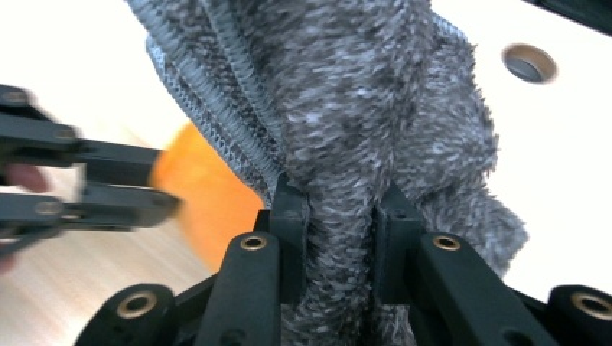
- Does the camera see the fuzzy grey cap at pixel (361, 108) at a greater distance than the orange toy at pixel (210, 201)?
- no
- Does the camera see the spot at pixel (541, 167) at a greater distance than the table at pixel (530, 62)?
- no
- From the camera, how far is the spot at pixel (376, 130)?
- 7.5 centimeters.
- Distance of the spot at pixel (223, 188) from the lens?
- Roughly 12.6 centimeters.
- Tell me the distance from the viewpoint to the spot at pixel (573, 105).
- I'd estimate 27.4 centimeters.
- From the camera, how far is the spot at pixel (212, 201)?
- The spot at pixel (212, 201) sits about 13.3 centimeters away.
